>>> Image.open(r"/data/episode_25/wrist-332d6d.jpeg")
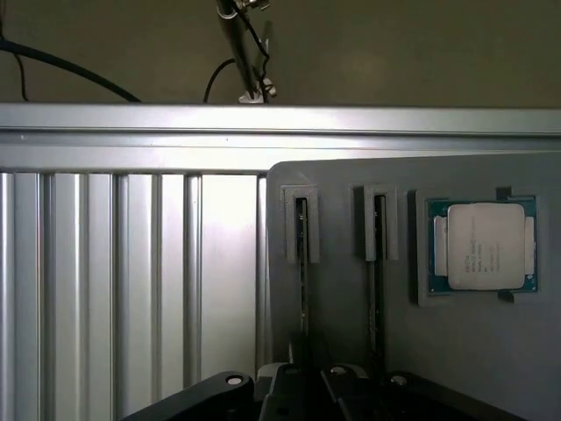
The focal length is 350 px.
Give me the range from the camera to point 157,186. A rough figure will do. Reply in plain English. The picture puts point 157,186 at a depth of 8 inches.
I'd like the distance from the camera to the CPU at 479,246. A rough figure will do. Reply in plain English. The scene depth at the CPU at 479,246 is 6 inches.
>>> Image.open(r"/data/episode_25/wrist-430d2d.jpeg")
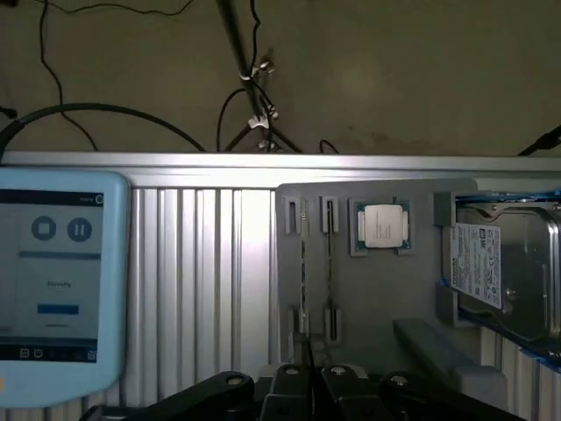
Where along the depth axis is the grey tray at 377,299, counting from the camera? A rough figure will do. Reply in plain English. The grey tray at 377,299 has a depth from the camera of 14 inches.
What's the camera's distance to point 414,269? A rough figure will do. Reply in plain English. Measured from the camera, point 414,269 is 14 inches away.
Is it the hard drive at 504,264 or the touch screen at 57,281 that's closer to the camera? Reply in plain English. Between the hard drive at 504,264 and the touch screen at 57,281, the one that comes first in depth is the hard drive.
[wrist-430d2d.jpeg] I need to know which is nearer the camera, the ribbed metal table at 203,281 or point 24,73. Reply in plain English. Weighing the ribbed metal table at 203,281 against point 24,73 for camera distance, the nearer is the ribbed metal table at 203,281.
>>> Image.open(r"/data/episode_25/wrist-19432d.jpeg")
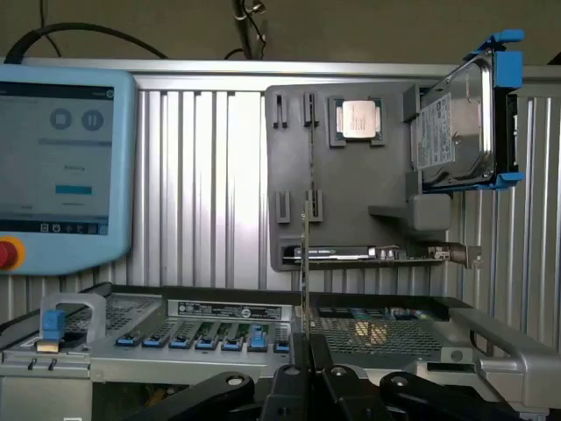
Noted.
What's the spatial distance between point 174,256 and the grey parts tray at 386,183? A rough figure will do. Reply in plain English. The distance separating point 174,256 and the grey parts tray at 386,183 is roughly 10 inches.
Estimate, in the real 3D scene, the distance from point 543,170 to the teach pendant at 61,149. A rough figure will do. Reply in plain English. The segment joining point 543,170 and the teach pendant at 61,149 has a length of 22 inches.
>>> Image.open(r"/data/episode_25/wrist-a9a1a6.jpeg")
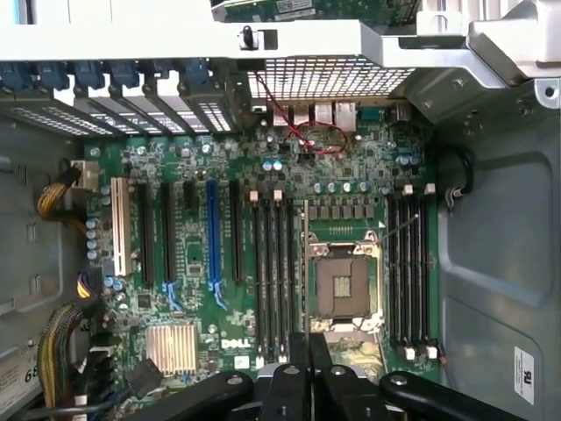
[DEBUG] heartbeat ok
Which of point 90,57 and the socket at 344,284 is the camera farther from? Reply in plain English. Comparing how far point 90,57 and the socket at 344,284 are from the camera, the farther is the socket at 344,284.
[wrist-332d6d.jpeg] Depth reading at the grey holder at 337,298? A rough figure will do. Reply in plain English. In camera coordinates, the grey holder at 337,298 has a depth of 7 inches.
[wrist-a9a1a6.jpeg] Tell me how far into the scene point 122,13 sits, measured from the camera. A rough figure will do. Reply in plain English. The depth of point 122,13 is 13 inches.
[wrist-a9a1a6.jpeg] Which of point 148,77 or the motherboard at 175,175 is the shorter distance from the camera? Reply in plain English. Of point 148,77 and the motherboard at 175,175, the lower depth value goes to point 148,77.
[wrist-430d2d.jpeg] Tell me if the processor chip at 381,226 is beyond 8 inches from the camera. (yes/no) Yes.
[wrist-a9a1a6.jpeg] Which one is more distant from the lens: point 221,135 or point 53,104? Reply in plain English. When point 221,135 and point 53,104 are compared by camera distance, the farther is point 221,135.
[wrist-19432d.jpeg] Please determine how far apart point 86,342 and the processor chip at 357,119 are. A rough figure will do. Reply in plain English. The estimated distance from the processor chip at 357,119 to point 86,342 is 13 inches.
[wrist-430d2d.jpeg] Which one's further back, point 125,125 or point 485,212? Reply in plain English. In terms of distance to the camera, between point 125,125 and point 485,212 the larger belongs to point 125,125.
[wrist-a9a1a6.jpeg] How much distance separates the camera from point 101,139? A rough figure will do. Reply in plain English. From the lens, point 101,139 is about 12 inches away.
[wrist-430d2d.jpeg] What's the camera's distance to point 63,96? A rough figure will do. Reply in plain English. Seen from the camera, point 63,96 lies at a depth of 48 inches.
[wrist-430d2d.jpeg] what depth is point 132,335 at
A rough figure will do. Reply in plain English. Point 132,335 has a depth from the camera of 14 inches.
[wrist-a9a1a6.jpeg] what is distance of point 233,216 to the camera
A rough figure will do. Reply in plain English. Point 233,216 appears at a camera distance of 12 inches.
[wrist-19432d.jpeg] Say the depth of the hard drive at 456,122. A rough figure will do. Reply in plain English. In camera coordinates, the hard drive at 456,122 has a depth of 12 inches.
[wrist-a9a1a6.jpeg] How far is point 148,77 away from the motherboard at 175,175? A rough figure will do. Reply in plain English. In the real scene, point 148,77 and the motherboard at 175,175 are separated by 5 inches, point to point.
